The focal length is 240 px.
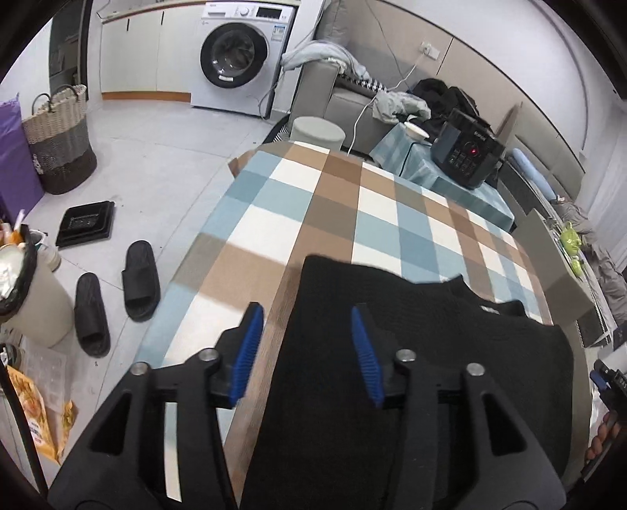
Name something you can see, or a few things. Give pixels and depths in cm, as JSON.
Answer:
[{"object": "table", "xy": [353, 212], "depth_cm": 35.7}, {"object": "round pale stool", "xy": [318, 132], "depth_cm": 116.3}, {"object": "white washing machine", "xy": [239, 59], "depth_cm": 128.3}, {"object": "black cooker", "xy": [466, 157], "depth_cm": 76.6}]

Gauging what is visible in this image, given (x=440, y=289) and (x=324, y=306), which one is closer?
(x=324, y=306)

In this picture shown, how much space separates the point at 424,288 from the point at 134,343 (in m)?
0.771

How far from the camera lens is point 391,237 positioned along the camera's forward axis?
13.62 inches

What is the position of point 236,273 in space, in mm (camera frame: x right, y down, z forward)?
(-73, 26, 241)

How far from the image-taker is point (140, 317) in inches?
23.81

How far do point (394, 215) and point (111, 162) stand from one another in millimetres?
1516

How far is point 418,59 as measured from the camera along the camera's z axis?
148.0 centimetres

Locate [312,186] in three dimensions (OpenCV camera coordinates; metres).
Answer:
(0.008, -0.097, 0.372)

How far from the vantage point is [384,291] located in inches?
9.82

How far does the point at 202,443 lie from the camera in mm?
40

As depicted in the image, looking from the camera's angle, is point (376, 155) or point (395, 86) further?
point (395, 86)

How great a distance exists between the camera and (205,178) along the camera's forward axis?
43.43 inches

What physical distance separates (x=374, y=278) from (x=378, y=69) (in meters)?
2.128

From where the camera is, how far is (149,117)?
139.8 centimetres

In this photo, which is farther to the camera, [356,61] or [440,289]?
[356,61]

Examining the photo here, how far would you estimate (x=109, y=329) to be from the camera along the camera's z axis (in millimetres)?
549

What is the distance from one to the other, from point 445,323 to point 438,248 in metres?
0.175
